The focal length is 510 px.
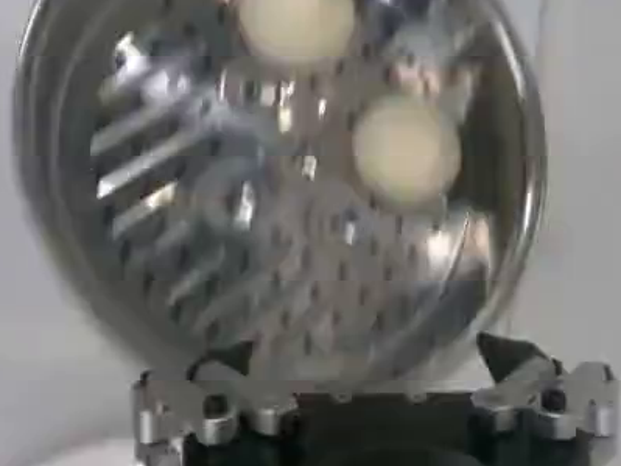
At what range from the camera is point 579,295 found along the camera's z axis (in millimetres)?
558

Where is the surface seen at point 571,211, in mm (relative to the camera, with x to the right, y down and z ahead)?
(304, -25, 569)

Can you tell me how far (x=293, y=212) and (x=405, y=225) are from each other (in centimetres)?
8.3

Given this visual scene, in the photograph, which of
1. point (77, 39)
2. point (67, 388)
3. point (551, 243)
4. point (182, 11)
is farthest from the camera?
point (551, 243)

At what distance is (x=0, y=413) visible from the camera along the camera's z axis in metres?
0.406

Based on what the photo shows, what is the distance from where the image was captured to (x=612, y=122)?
59.7cm

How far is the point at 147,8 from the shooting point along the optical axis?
0.312 meters

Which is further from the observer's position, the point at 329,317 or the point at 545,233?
the point at 545,233

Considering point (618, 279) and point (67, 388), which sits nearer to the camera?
point (67, 388)

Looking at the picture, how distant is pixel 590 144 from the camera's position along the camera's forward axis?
583 mm

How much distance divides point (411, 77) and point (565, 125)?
0.304 meters

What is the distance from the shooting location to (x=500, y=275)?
0.991ft

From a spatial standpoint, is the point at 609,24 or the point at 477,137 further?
the point at 609,24

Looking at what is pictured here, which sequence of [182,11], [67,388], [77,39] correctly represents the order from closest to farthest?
[77,39] → [182,11] → [67,388]

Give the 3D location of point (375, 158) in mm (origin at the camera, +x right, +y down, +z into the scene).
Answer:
(42, -48, 323)

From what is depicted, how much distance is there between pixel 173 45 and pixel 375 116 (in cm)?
13.4

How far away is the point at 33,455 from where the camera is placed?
411mm

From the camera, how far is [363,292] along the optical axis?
350 mm

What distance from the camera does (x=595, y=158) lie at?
0.581 m

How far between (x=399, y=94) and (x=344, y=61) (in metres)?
0.046

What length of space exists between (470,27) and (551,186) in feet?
1.022

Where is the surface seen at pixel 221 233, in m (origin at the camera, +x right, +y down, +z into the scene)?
(-0.055, 0.000, 0.321)

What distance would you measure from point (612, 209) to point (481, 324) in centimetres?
40.1
